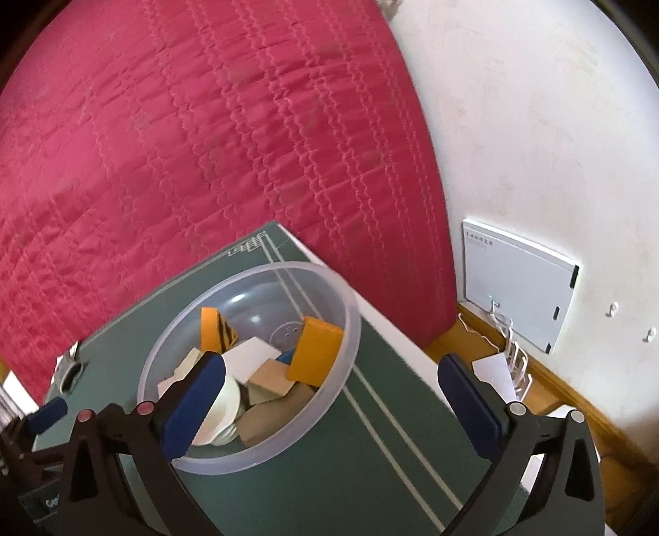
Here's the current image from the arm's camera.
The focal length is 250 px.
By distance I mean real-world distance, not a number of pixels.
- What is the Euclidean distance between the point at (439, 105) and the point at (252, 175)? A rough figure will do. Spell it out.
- Fifty-three centimetres.
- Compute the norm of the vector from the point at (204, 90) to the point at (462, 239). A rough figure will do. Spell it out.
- Eighty-four centimetres.
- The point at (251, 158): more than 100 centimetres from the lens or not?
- No.
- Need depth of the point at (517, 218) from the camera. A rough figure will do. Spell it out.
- Fifty-two centimetres.
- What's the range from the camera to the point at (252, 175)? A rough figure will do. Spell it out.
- Forty-nine centimetres.
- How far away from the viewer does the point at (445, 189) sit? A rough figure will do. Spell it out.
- Seventy centimetres.
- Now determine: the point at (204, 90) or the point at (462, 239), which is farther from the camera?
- The point at (462, 239).
